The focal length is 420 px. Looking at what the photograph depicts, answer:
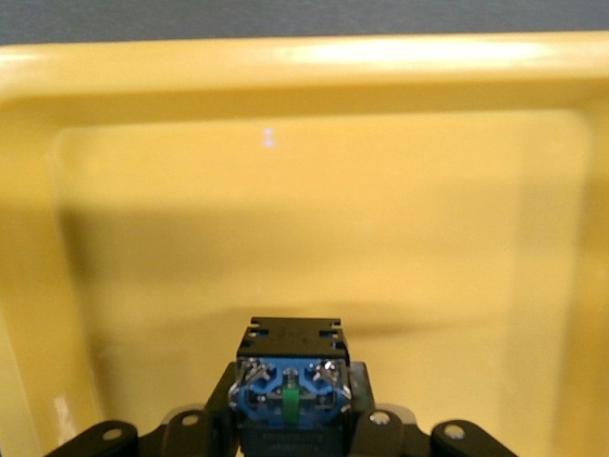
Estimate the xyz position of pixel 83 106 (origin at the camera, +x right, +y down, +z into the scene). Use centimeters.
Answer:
(-7.3, -4.0, 14.1)

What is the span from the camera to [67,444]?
105mm

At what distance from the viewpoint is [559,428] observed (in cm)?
20.5

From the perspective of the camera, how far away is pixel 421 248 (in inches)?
7.06

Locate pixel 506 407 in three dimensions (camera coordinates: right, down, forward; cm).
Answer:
(10.0, 8.9, 20.2)

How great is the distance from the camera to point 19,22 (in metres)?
0.154

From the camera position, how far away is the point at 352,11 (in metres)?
0.158

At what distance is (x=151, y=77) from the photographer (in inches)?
5.28

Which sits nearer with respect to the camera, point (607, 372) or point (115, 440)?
point (115, 440)

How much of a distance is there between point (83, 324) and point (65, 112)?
0.084m

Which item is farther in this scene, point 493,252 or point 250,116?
point 493,252

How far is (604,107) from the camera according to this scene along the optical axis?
0.161m

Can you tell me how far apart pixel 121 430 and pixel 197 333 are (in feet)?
0.234

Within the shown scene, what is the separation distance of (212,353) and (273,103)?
0.355 feet

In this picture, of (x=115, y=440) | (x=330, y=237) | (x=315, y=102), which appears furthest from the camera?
(x=330, y=237)

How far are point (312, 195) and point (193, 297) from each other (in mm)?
66

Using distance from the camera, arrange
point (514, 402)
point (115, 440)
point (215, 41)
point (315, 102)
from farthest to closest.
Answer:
point (514, 402), point (315, 102), point (215, 41), point (115, 440)

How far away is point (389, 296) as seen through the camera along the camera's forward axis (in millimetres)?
184

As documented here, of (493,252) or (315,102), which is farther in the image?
(493,252)

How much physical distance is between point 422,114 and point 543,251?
83mm

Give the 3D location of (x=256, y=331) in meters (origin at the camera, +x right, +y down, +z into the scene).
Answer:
(-0.016, 0.034, 0.139)

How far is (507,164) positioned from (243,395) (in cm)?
13.7

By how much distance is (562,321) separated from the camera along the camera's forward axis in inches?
7.59
